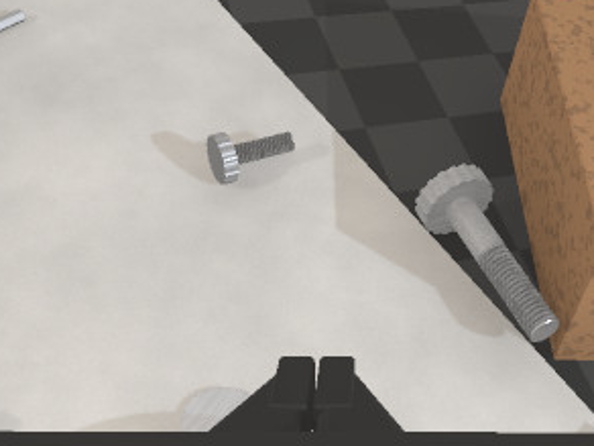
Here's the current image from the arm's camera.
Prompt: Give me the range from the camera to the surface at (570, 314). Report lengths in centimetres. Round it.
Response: 33 cm

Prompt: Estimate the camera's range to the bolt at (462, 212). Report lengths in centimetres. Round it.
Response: 36 cm

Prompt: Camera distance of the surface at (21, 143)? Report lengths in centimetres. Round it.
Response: 39 cm

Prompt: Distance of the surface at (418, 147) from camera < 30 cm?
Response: nope

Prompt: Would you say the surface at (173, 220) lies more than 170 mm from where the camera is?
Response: yep

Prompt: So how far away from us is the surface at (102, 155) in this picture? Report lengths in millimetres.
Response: 392 mm

